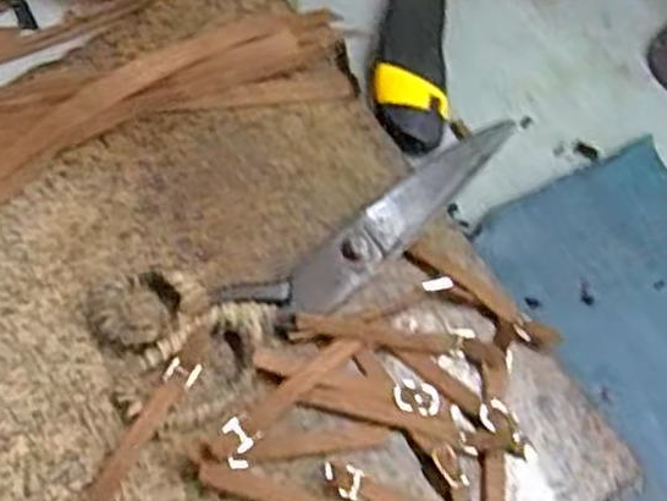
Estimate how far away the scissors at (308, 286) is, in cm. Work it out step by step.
Edge pixels: (87, 310), (516, 133)
True span across the line of sight ~ 21.0 cm
Span in the image = sqrt((516 - 87)**2 + (310 - 133)**2) = 464 px
Focal length ~ 870 px
Depth = focal length * true span / span in the image = 870 * 21.0 / 464 = 39.4 cm
